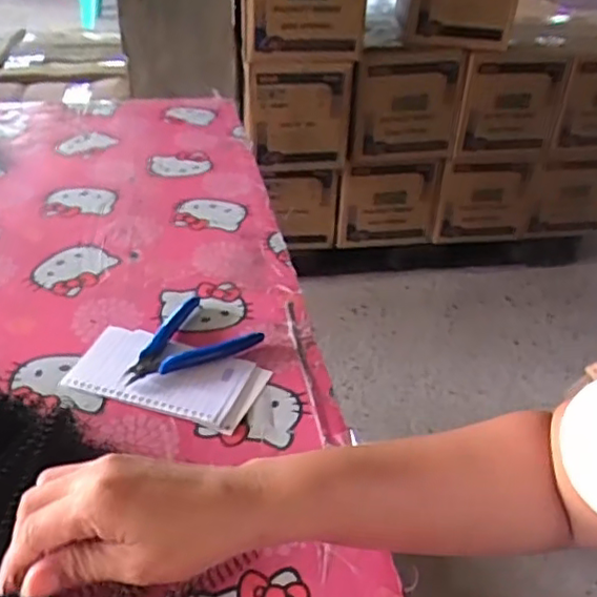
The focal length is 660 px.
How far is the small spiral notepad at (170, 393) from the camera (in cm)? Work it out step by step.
Edges: (83, 355), (253, 402)
Physical size across the line of sight ~ 14.5 cm
Apparent size = sqrt((253 - 83)**2 + (402 - 355)**2) = 176 px
Distance = focal length * physical size / apparent size = 660 * 14.5 / 176 = 54.4 cm
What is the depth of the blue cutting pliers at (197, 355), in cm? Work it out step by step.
Edges: (125, 373), (263, 334)
Physical size across the line of sight ~ 12.2 cm
Apparent size = sqrt((263 - 125)**2 + (373 - 334)**2) = 143 px
Distance = focal length * physical size / apparent size = 660 * 12.2 / 143 = 56.3 cm
